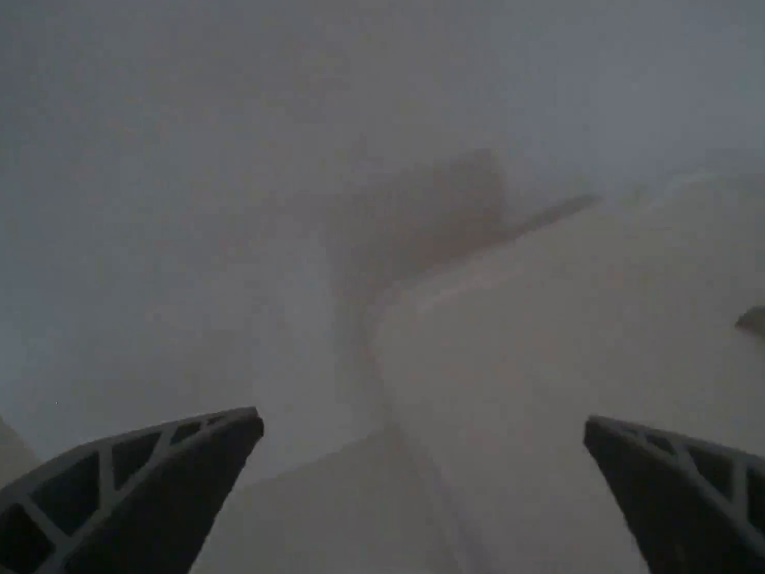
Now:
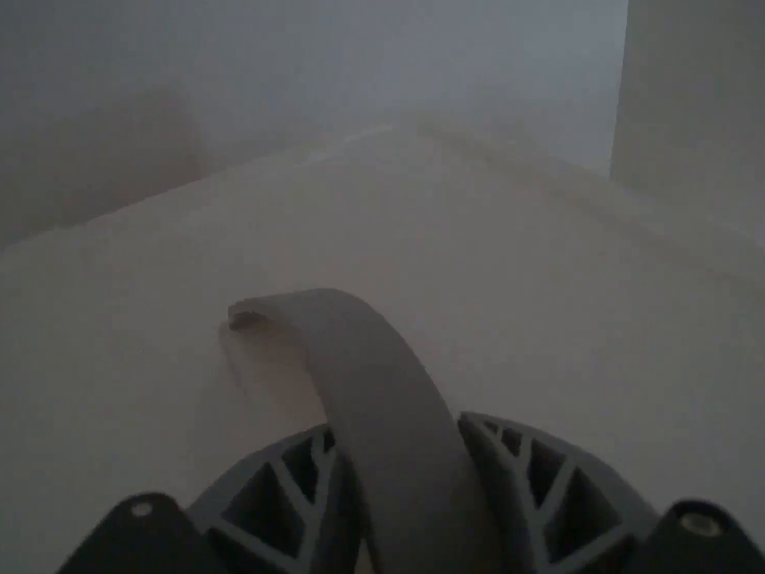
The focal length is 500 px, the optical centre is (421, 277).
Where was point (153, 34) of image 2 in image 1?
[485, 104]
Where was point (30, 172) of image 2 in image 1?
[388, 201]
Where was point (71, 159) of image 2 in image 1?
[417, 194]
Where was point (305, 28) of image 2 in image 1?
[587, 100]
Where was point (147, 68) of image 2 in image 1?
[477, 130]
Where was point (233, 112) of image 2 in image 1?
[529, 164]
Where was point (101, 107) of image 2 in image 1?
[443, 157]
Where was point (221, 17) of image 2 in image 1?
[531, 92]
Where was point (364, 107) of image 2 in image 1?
[621, 161]
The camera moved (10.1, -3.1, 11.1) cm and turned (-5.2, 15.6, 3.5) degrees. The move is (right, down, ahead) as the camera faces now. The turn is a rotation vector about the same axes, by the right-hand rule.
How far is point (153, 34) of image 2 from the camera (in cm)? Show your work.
Match in image 1: (485, 104)
Lens distortion: too large to triangulate
Depth ≈ 29.6 cm
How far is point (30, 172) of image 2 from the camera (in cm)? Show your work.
Match in image 1: (388, 201)
Lens distortion: too large to triangulate
Depth ≈ 28.8 cm
